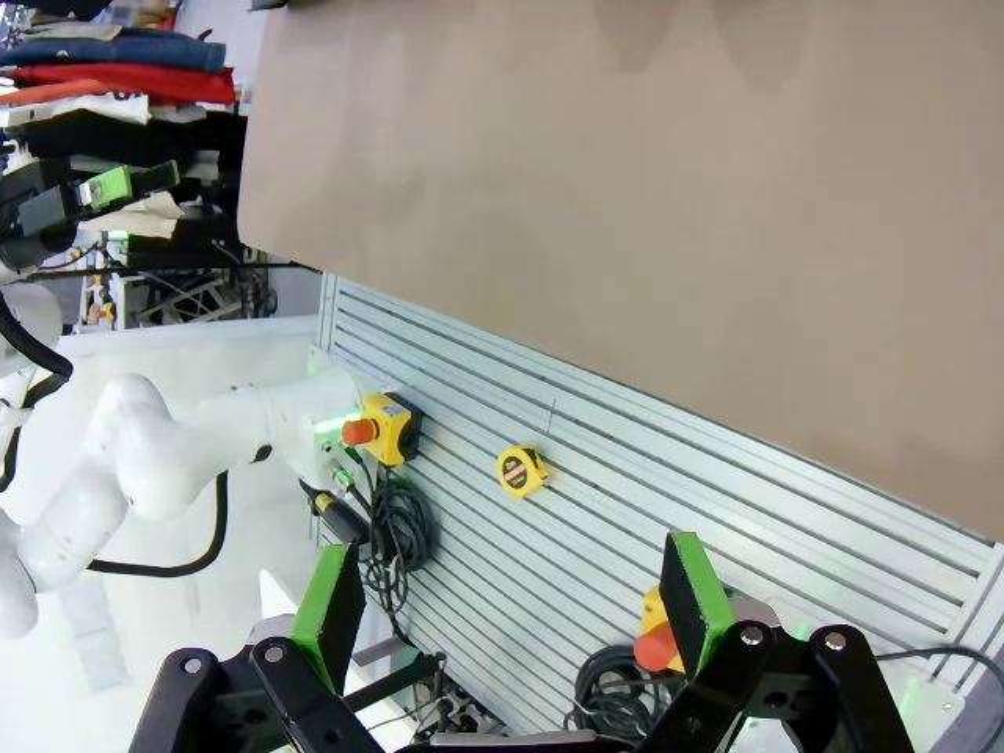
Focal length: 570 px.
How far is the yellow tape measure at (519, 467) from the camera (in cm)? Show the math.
Physical size ≈ 5.7 cm
Opposite edges: (507, 448), (533, 490)
Size in the image = sqrt((533 - 507)^2 + (490 - 448)^2) = 49 px
Distance = focal length * physical size / size in the image = 570 * 5.7 / 49 = 66.3 cm
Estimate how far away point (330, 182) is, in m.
0.647
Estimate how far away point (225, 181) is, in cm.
166.6
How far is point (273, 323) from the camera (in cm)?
200.7
